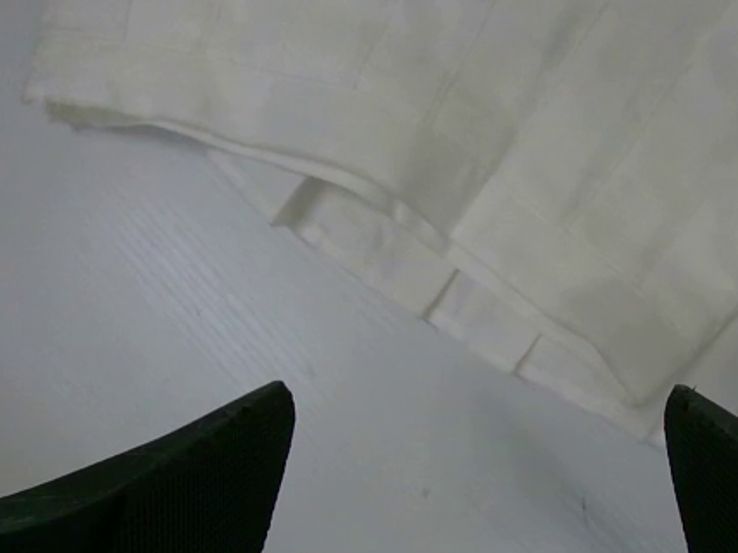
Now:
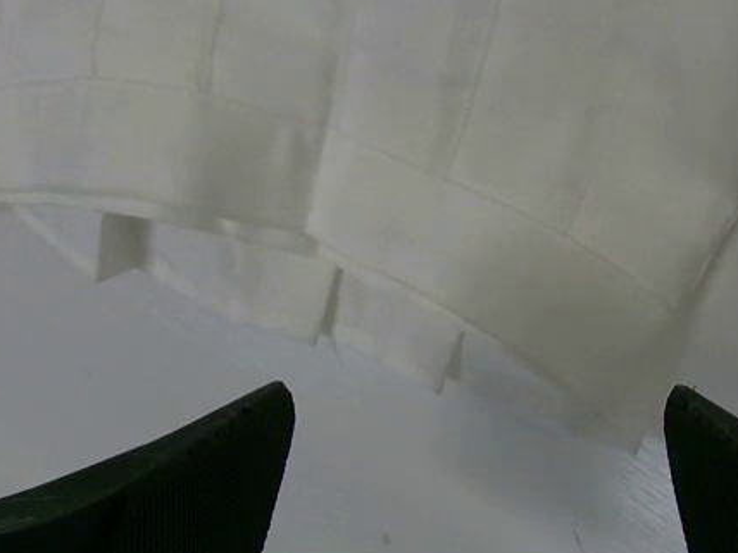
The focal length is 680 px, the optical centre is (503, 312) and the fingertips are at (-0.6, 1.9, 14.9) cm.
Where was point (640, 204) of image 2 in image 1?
[688, 280]
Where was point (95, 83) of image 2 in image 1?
[352, 93]
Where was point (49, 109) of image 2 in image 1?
[300, 95]
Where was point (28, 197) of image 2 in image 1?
[241, 149]
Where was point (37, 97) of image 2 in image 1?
[292, 85]
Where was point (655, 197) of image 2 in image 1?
[698, 279]
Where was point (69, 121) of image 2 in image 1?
[316, 106]
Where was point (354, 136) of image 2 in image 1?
[511, 186]
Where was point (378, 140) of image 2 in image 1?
[527, 192]
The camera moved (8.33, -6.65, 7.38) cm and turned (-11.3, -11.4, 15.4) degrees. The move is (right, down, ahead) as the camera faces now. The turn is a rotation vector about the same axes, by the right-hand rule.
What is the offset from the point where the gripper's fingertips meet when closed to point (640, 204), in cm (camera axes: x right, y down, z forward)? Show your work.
Match in image 1: (688, 280)
Lens distortion: small
Without the rotation = (688, 280) rotated by (11.3, 11.4, -15.4) degrees = (816, 61)
Parallax in x = 816 - 640 = 176 px
Pixels from centre = 816 - 503 = 313 px
Depth = (focal length * move right - pixels from centre * move ahead) / parallax = (680 * 8.33 - 313 * 7.38) / 176 = (5664.4 - 2309.94) / 176 = 3354.46 / 176 = 19.1 cm
Right of the camera = (x - centre x) * depth / focal length = (640 - 503) * 19.1 / 680 = 3.8 cm
Down from the camera = (y - centre y) * depth / focal length = (204 - 312) * 19.1 / 680 = -3.0 cm
From the fingertips = (right, down, depth) - fingertips = (3.8, -3.0, 19.1) - (-0.6, 1.9, 14.9) = (4.4, -4.9, 4.2) cm
Between the fingers? no
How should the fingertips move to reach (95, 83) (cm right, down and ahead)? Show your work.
Match in image 1: (352, 93)
Lens distortion: small
Without the rotation = (352, 93) rotated by (11.3, 11.4, -15.4) degrees = (409, -21)
Parallax in x = 409 - 95 = 314 px
Pixels from centre = 409 - 503 = -94 px
Depth = (focal length * move right - pixels from centre * move ahead) / parallax = (680 * 8.33 - (-94) * 7.38) / 314 = (5664.4 - (-693.72)) / 314 = 6358.12 / 314 = 20.2 cm
Right of the camera ≈ -12.3 cm
Down from the camera ≈ -6.9 cm
From the fingertips = (right, down, depth) - fingertips = (-12.3, -6.9, 20.2) - (-0.6, 1.9, 14.9) = (-11.7, -8.8, 5.3) cm
Between the fingers? no
